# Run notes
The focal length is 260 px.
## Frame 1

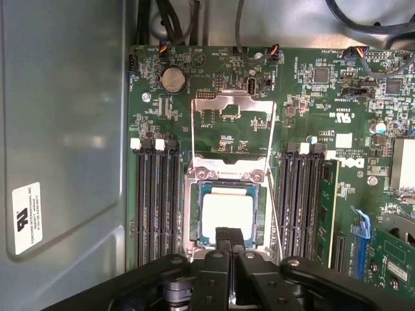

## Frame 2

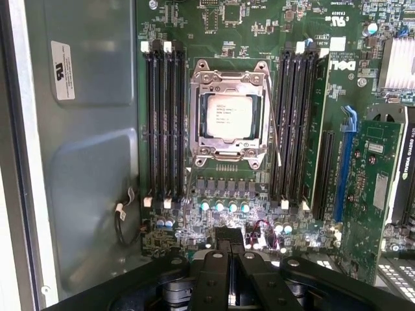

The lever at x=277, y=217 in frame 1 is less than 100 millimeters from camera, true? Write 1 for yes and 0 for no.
0

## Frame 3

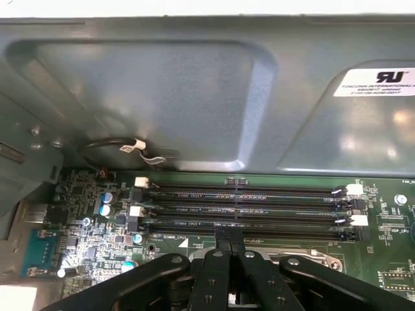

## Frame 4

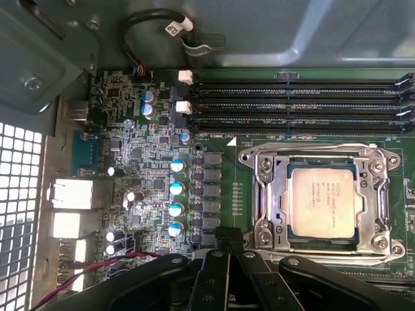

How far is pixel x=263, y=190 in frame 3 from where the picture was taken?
189 millimeters

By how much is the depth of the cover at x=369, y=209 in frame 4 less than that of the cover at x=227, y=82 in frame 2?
81 millimeters

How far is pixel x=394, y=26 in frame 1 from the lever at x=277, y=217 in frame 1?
181 millimeters

